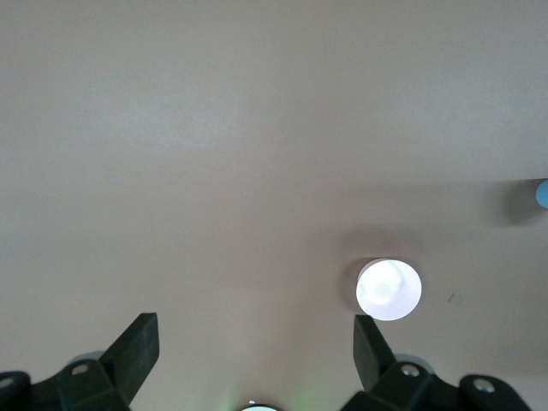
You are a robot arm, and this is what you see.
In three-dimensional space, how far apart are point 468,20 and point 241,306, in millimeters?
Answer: 665mm
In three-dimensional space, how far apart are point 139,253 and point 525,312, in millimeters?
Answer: 774mm
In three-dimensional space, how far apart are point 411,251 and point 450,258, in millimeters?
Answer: 78mm
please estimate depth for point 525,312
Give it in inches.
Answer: 25.7in
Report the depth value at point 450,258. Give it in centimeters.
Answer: 63.8cm
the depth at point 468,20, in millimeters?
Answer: 565mm
